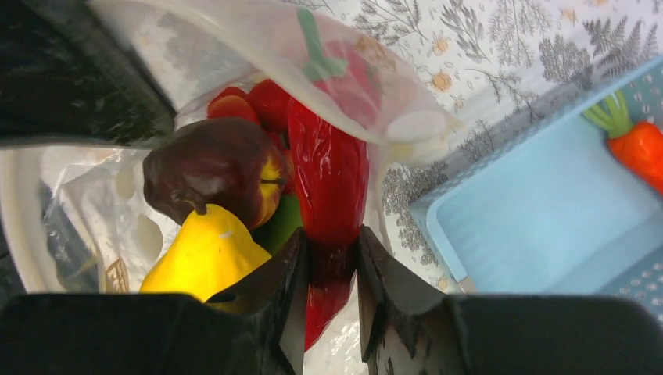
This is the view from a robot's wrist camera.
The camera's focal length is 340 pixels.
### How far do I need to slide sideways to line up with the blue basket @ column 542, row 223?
225 mm to the right

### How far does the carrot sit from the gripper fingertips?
~361 mm

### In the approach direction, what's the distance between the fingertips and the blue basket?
~125 mm

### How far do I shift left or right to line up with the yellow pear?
54 mm to the left

